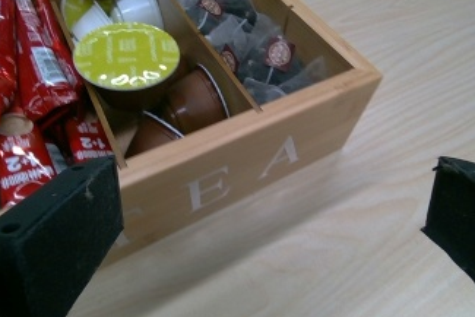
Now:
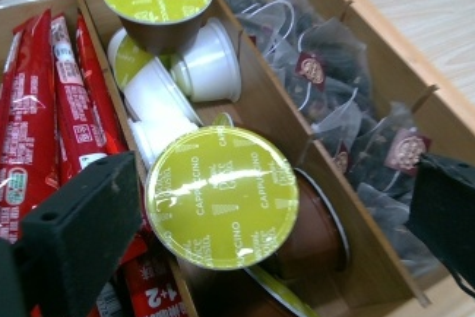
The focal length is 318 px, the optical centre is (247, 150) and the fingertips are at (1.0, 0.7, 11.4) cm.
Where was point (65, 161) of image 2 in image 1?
[21, 53]
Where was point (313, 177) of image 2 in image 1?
[205, 67]
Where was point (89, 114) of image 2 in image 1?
[40, 30]
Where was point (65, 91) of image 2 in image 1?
[21, 14]
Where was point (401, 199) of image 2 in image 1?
[277, 88]
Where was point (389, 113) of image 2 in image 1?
[265, 30]
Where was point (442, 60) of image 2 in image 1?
[337, 19]
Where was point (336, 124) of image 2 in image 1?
[225, 36]
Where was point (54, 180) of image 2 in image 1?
[13, 60]
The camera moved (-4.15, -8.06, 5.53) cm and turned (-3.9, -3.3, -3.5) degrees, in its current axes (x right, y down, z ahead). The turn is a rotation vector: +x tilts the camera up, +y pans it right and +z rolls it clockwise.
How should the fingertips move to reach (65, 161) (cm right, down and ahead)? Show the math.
In image 1: (21, 53)
Lens distortion: small
With the camera's turn undone = (21, 53) rotated by (3.9, 3.3, 3.5) degrees = (49, 20)
Disparity in y = 20 − 161 = -141 px
Pixels from centre = 20 − 150 = -130 px
Depth = (focal length × move down − pixels from centre × move ahead) ÷ disparity = (318 × (-8.06) − (-130) × 5.53) ÷ (-141) = (-2563.08 − (-718.9)) ÷ (-141) = -1844.18 ÷ (-141) = 13.1 cm
Right of the camera = (x − centre x) × depth ÷ focal length = (65 − 247) × 13.1 ÷ 318 = -7.5 cm
Down from the camera = (y − centre y) × depth ÷ focal length = (161 − 150) × 13.1 ÷ 318 = 0.5 cm
From the fingertips = (right, down, depth) − fingertips = (-7.5, 0.5, 13.1) − (1.0, 0.7, 11.4) = (-8.5, -0.2, 1.7) cm
Would closing now pinch that exact spot? no
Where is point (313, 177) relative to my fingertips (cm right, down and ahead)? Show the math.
In image 1: (205, 67)
Lens distortion: small
With the camera's turn undone = (205, 67) rotated by (3.9, 3.3, 3.5) degrees = (229, 42)
Disparity in y = 42 − 177 = -135 px
Pixels from centre = 42 − 150 = -108 px
Depth = (focal length × move down − pixels from centre × move ahead) ÷ disparity = (318 × (-8.06) − (-108) × 5.53) ÷ (-135) = (-2563.08 − (-597.24)) ÷ (-135) = -1965.84 ÷ (-135) = 14.6 cm
Right of the camera = (x − centre x) × depth ÷ focal length = (313 − 247) × 14.6 ÷ 318 = 3.0 cm
Down from the camera = (y − centre y) × depth ÷ focal length = (177 − 150) × 14.6 ÷ 318 = 1.2 cm
From the fingertips = (right, down, depth) − fingertips = (3.0, 1.2, 14.6) − (1.0, 0.7, 11.4) = (2.0, 0.5, 3.2) cm
Would closing now pinch that exact spot? no
